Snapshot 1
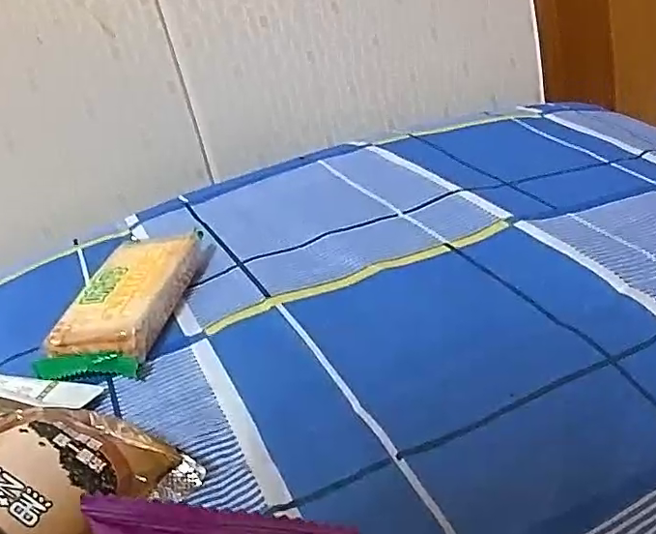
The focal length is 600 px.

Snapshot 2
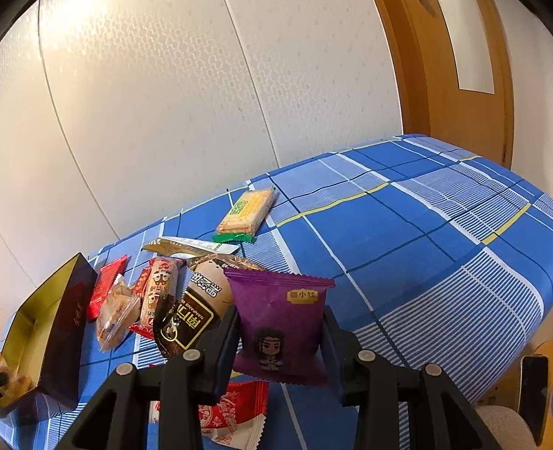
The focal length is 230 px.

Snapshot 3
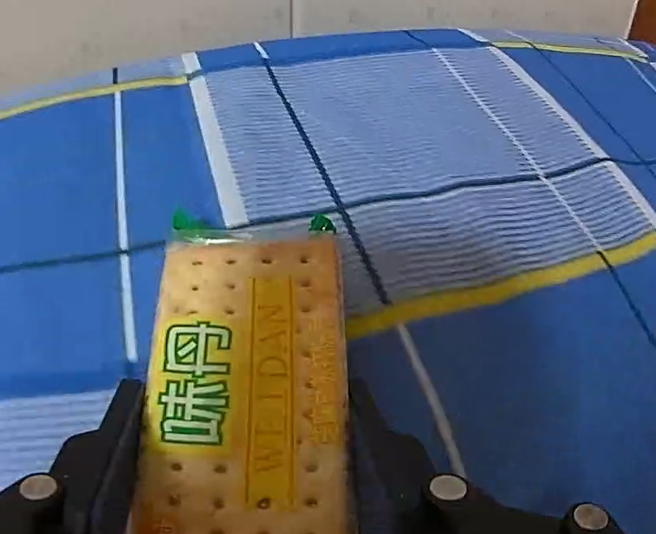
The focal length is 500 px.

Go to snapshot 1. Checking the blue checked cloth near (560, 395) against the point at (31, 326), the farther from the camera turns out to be the point at (31, 326).
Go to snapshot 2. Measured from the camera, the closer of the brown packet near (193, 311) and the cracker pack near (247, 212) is the brown packet.
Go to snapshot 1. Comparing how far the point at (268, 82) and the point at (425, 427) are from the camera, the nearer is the point at (425, 427).
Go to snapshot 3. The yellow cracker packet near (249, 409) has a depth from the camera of 10 centimeters.
